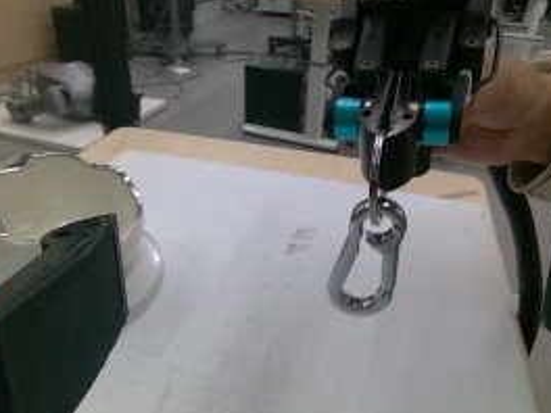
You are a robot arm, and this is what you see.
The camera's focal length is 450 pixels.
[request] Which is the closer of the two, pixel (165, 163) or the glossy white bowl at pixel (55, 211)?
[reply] The glossy white bowl at pixel (55, 211)
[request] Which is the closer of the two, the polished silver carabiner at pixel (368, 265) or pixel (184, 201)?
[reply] The polished silver carabiner at pixel (368, 265)
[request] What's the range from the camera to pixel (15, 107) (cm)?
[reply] 227.7 centimeters
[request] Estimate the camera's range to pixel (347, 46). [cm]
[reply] 20.8 centimeters
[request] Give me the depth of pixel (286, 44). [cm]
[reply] 397.0 centimeters
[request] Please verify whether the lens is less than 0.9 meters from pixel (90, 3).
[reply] No
